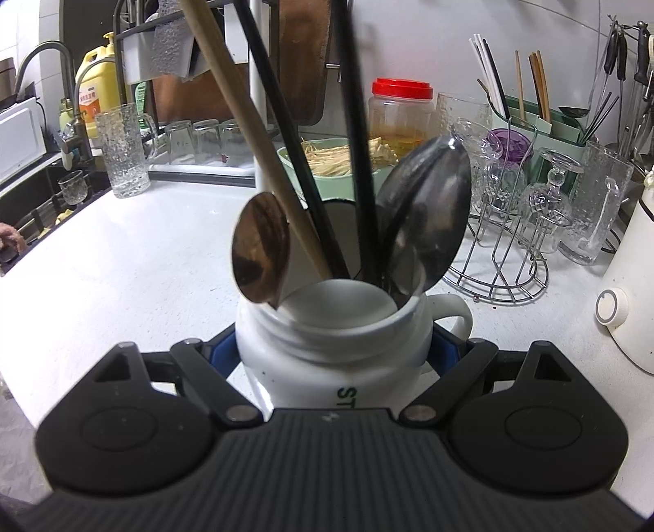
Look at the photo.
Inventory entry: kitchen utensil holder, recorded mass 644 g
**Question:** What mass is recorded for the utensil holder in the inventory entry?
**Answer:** The recorded mass is 644 g.

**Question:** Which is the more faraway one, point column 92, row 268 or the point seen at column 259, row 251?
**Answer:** point column 92, row 268

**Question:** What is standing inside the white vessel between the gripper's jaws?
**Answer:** Spoons and other long-handled utensils are standing in it.

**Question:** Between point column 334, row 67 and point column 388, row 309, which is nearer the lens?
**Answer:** point column 388, row 309

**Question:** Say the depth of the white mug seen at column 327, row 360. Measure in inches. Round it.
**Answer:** 3in

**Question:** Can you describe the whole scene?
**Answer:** A black gripper is positioned around a white vessel full of long-handled utensils on a pale surface. Behind it are clear glassware, a wire rack, a red-lidded jar and green containers. A sink with a metal faucet and a yellow bottle is off to the left.

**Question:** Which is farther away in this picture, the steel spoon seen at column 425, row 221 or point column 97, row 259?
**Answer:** point column 97, row 259

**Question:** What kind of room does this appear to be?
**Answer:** A kitchen

